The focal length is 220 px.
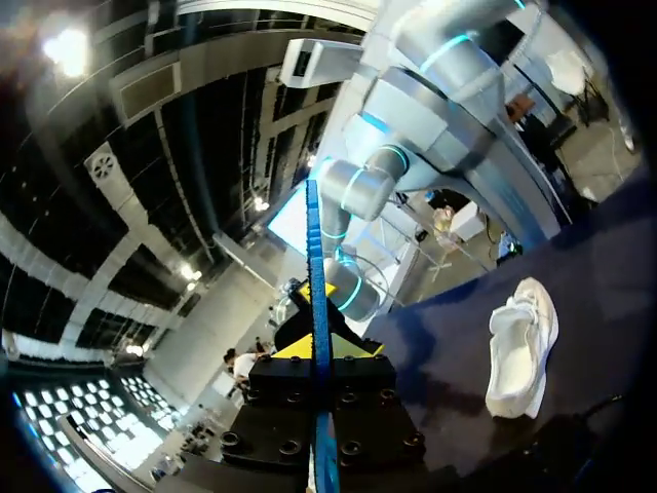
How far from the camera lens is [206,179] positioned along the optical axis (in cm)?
443.2

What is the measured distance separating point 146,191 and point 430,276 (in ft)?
17.927

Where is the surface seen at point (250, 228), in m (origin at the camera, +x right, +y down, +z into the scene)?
(-2.616, -0.789, 7.169)

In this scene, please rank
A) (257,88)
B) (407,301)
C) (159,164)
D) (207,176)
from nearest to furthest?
(407,301)
(159,164)
(257,88)
(207,176)

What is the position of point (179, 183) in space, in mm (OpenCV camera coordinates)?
(-3343, -1542, 3920)

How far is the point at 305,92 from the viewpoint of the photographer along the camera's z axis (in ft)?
14.837

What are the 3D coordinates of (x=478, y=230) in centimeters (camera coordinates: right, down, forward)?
(163.1, -22.3, 190.9)

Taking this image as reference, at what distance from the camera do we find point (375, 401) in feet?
0.210

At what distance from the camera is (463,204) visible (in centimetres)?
222.1

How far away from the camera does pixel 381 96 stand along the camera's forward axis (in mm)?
461

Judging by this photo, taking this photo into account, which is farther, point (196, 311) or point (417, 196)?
point (196, 311)

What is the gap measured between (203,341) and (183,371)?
1491 millimetres

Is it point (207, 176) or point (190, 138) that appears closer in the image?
point (190, 138)

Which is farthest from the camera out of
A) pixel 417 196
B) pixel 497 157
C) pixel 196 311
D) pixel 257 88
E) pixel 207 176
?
pixel 196 311

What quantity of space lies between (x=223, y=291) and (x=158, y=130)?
566.9 centimetres

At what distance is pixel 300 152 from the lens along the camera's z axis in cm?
640.2

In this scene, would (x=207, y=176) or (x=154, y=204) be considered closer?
(x=154, y=204)

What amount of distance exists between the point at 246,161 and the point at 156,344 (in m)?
7.170

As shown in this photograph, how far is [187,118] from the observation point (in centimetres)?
305.5

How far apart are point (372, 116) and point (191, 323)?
8212mm

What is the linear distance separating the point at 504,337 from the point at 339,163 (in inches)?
20.95

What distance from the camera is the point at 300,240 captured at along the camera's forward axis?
2.115 meters

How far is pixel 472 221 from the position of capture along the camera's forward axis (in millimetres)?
1891
